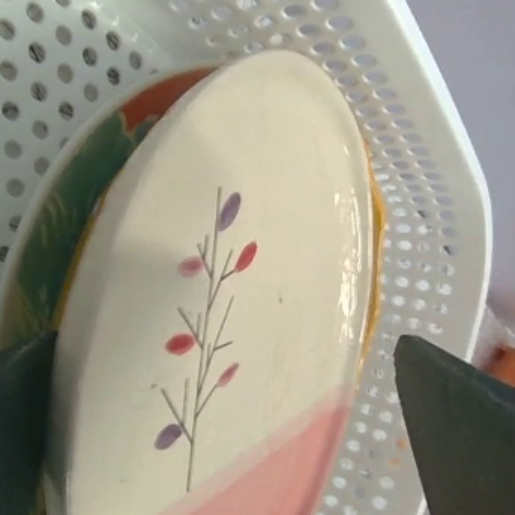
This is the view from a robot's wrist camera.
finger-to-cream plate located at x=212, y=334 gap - 1in
